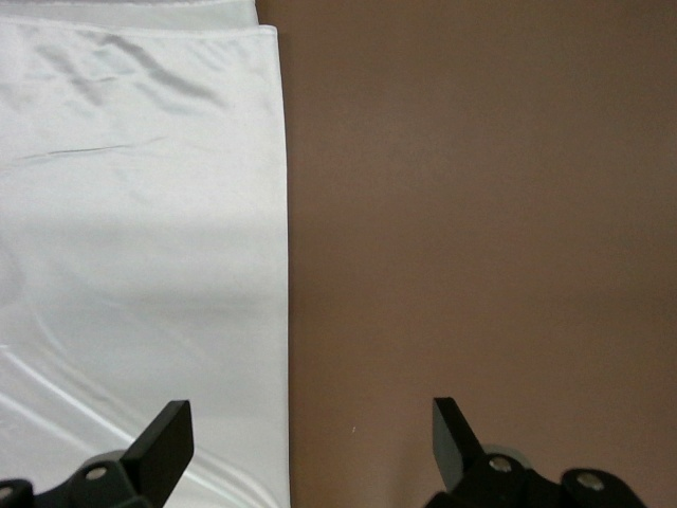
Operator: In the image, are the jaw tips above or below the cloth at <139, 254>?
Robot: below
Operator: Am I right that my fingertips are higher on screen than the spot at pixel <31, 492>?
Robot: yes
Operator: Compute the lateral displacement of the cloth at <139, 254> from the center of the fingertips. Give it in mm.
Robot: 244 millimetres left
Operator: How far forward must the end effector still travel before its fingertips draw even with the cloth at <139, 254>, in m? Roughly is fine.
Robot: 0.36 metres
